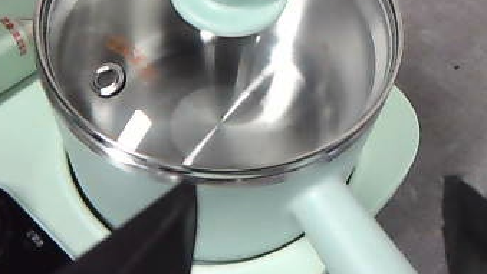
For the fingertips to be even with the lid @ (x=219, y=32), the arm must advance 14 cm.
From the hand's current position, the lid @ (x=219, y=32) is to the left.
